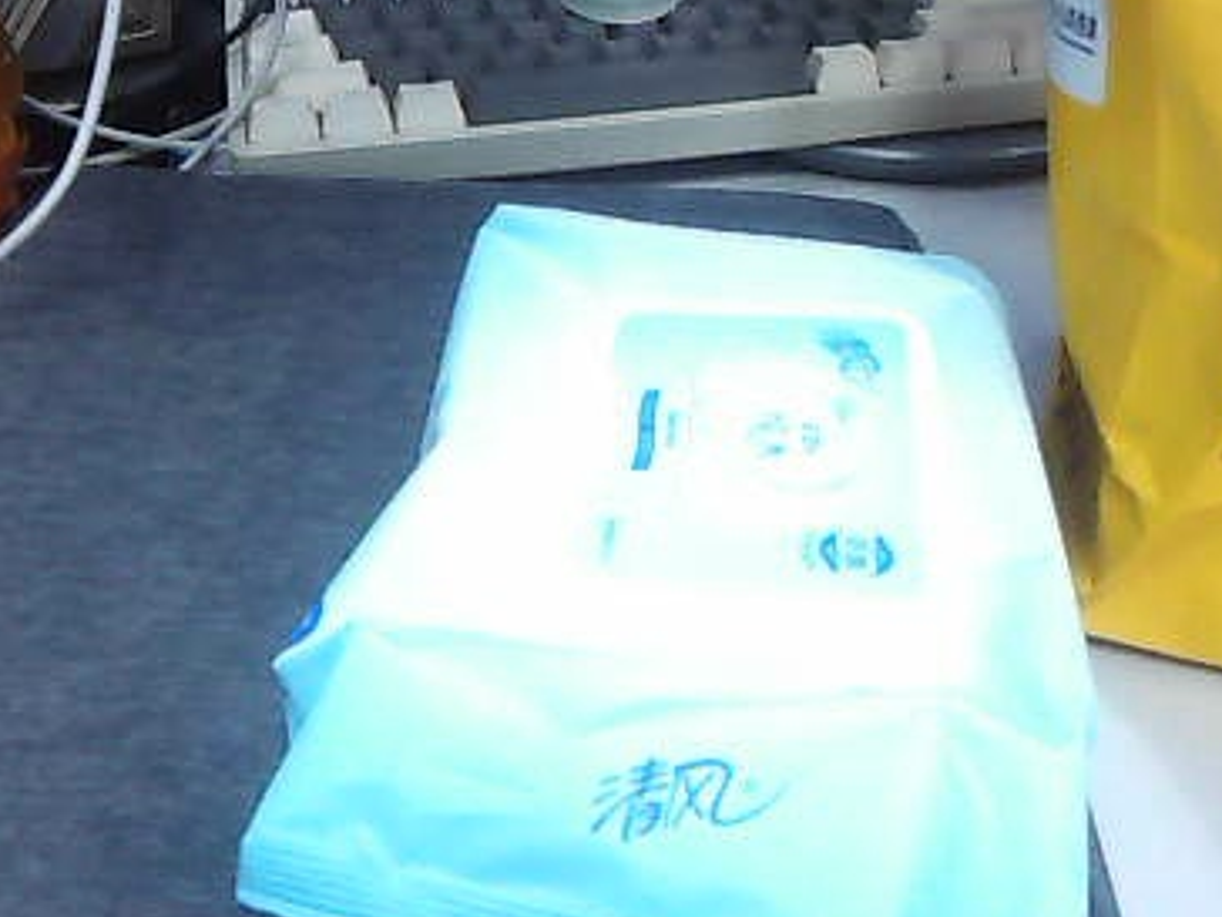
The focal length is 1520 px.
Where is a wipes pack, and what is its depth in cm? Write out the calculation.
Pixel: (689, 686)
Endpoints: (375, 526), (1086, 713)
Size in pixels = √((1086 - 375)² + (713 - 526)²) = 735 px
Actual size ≈ 11.6 cm
Distance = focal length × actual size / size in pixels = 1520 × 11.6 / 735 = 24.0 cm
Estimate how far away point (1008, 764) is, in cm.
21.7
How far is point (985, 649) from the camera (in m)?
0.23
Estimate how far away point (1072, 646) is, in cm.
23.4
